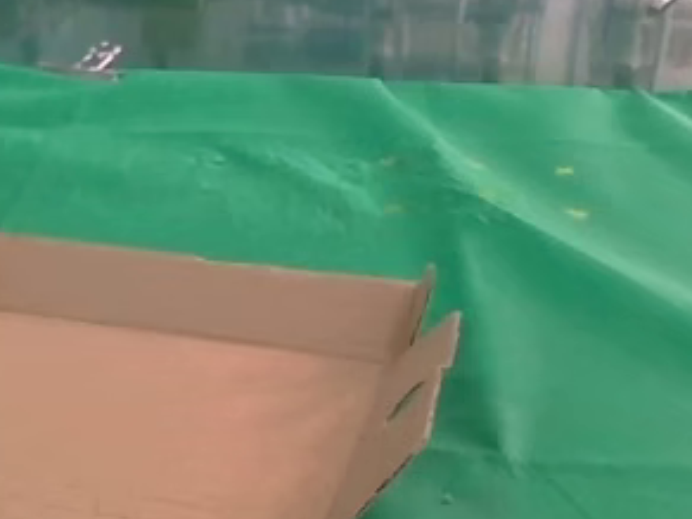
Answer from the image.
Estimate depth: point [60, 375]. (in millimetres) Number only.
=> 379
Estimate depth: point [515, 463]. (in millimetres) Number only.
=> 355
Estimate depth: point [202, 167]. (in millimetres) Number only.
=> 580
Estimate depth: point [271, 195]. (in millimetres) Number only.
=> 546
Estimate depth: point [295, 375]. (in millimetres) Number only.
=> 387
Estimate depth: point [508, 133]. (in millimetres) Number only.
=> 626
